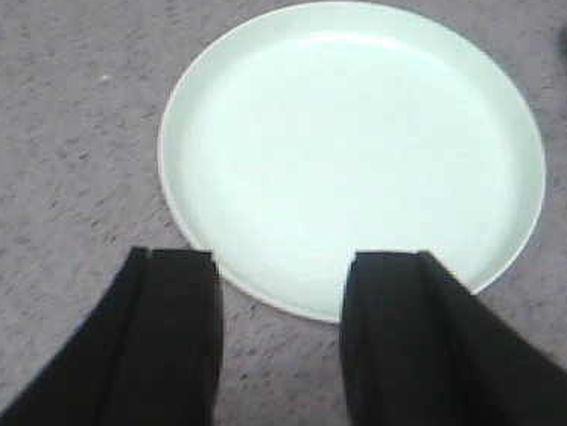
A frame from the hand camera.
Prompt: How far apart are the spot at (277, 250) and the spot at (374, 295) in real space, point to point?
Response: 24.0 centimetres.

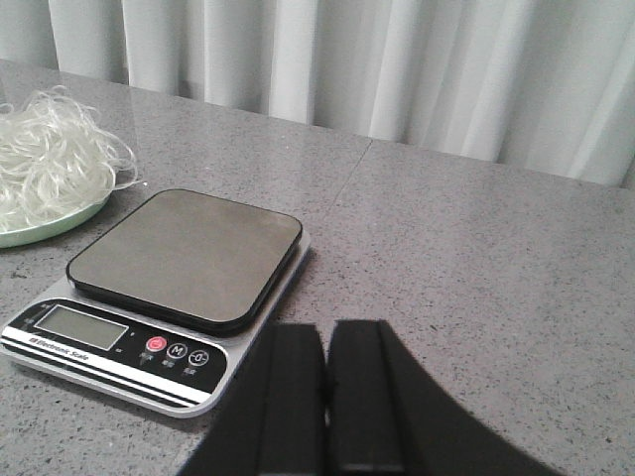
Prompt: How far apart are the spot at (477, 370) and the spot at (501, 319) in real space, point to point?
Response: 6.5 centimetres.

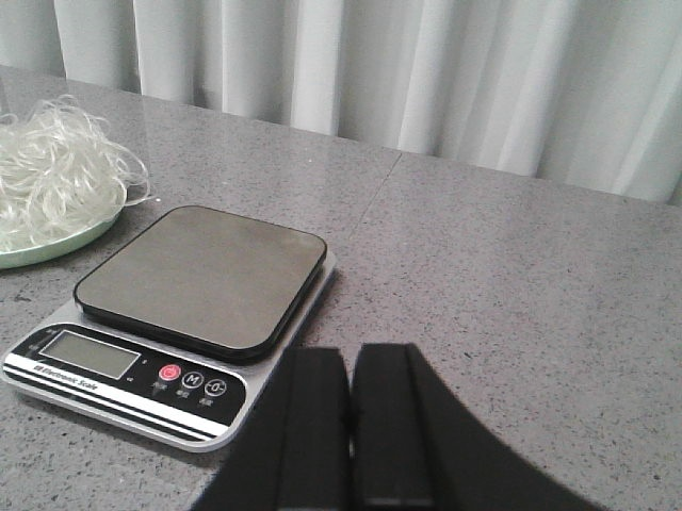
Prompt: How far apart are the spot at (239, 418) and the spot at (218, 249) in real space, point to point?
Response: 14.4 centimetres.

